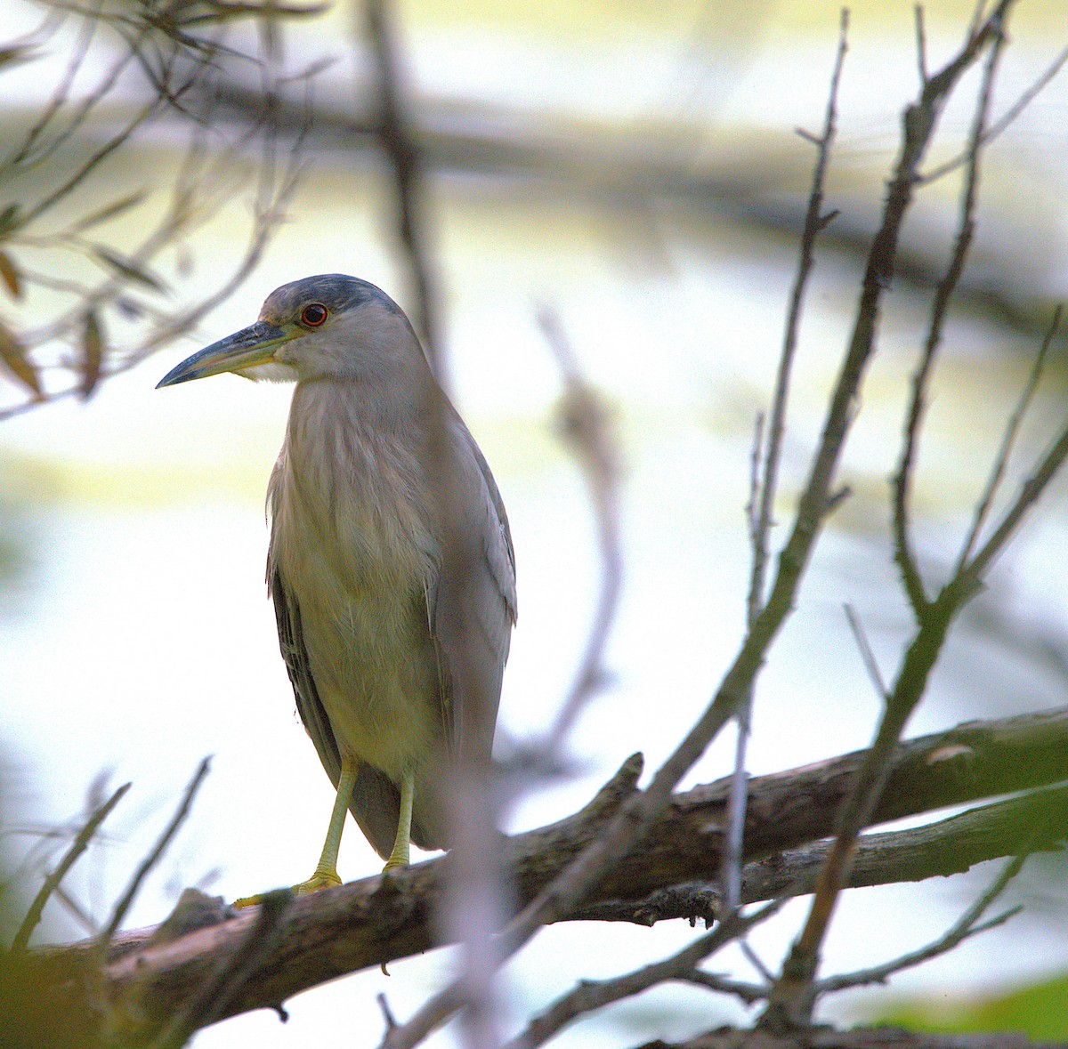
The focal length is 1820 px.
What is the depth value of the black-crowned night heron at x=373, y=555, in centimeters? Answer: about 112.8 centimeters
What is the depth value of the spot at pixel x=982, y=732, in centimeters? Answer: about 77.8 centimeters
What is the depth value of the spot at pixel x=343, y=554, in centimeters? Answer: about 113.1 centimeters
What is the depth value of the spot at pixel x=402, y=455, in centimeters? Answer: about 116.2 centimeters
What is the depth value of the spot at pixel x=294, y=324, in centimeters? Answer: about 118.1 centimeters
